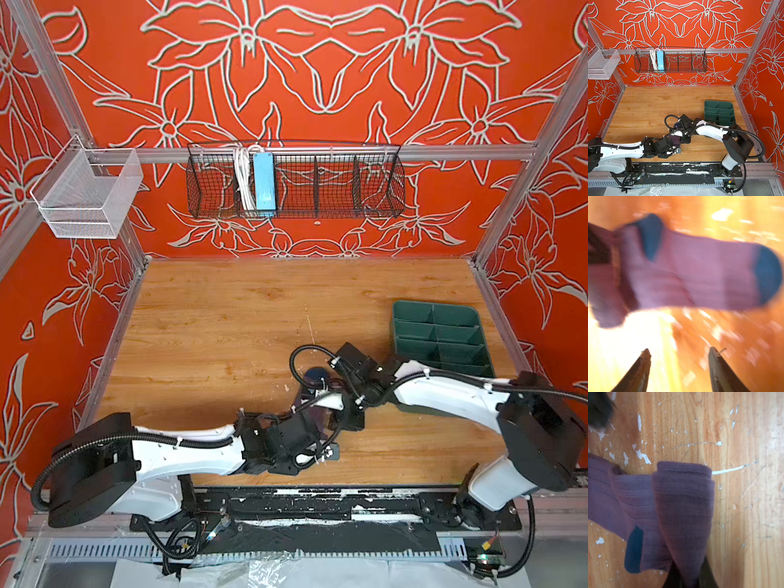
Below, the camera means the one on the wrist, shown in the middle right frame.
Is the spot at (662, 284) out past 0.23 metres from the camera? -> Nope
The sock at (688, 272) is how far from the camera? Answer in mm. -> 135 millimetres
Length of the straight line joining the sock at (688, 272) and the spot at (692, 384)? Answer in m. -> 0.137 metres
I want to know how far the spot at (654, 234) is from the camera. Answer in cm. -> 12.7 centimetres
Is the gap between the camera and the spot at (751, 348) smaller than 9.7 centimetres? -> Nope
